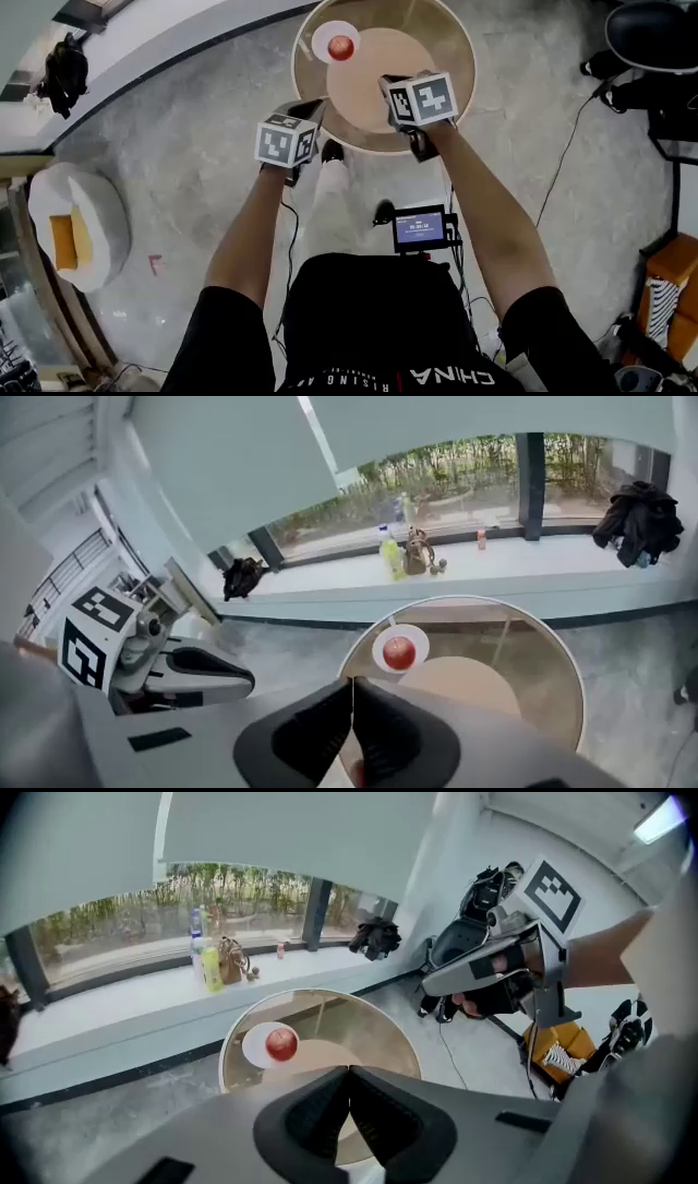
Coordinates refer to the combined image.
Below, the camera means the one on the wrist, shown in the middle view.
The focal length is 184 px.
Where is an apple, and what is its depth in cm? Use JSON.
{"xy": [398, 652], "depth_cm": 41.9}
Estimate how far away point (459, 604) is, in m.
0.533
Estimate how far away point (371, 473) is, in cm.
89.5
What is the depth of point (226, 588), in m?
1.340
